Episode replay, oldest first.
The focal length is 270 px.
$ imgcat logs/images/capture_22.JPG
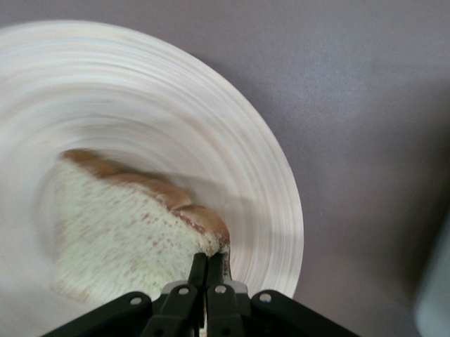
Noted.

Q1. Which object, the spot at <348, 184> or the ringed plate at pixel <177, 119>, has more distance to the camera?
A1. spot at <348, 184>

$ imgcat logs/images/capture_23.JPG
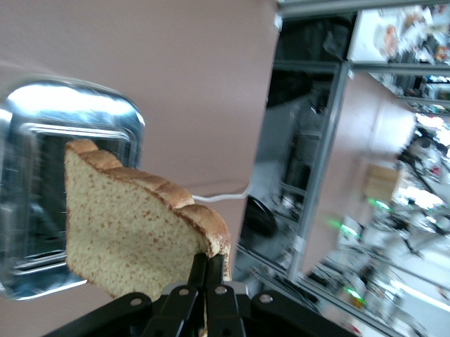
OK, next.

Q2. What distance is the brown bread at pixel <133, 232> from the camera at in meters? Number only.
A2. 0.173

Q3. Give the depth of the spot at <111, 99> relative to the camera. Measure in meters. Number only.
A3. 0.303

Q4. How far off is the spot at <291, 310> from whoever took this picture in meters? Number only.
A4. 0.101

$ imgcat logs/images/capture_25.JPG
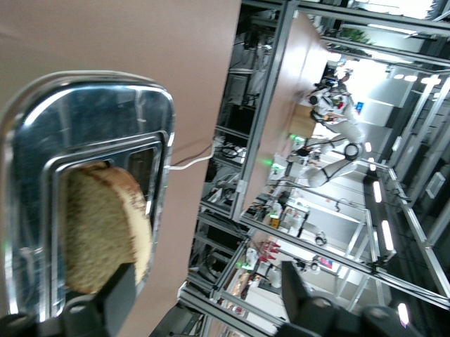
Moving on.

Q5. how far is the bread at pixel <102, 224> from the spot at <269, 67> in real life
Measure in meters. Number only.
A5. 1.272

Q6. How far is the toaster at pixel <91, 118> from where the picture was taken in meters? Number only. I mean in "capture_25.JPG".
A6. 0.160

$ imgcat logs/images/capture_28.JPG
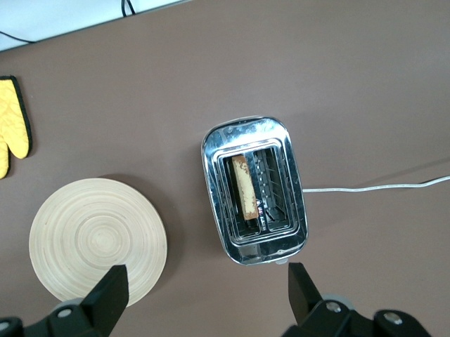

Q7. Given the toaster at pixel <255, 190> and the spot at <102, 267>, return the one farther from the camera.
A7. spot at <102, 267>

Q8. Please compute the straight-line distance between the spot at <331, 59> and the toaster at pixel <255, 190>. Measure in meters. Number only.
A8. 0.374

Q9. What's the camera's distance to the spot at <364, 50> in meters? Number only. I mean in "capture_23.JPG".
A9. 1.312

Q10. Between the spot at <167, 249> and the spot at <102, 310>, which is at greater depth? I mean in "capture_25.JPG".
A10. spot at <167, 249>

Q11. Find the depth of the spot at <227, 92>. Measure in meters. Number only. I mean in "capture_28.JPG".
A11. 0.621

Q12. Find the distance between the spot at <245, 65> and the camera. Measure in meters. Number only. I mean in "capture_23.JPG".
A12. 0.714

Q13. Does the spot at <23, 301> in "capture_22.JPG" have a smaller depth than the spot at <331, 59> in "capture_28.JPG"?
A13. yes

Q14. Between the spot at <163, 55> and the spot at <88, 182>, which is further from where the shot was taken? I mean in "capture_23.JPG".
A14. spot at <163, 55>

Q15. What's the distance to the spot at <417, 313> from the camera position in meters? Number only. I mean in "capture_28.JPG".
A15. 0.660

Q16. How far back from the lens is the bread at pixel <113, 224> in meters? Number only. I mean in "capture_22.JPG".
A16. 0.179

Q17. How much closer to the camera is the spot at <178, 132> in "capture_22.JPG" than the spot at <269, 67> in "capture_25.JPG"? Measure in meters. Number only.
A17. 1.105

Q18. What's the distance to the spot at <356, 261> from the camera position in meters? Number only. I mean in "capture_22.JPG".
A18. 0.247

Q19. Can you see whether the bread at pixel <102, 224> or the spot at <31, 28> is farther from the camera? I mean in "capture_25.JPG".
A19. spot at <31, 28>

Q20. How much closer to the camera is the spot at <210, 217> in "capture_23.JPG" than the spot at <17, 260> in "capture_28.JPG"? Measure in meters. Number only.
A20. 0.483

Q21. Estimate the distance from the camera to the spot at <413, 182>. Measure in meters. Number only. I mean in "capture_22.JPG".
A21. 0.227

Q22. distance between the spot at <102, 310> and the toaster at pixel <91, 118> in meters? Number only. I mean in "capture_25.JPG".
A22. 0.105

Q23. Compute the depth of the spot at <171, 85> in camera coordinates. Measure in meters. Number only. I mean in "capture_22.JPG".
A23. 0.178

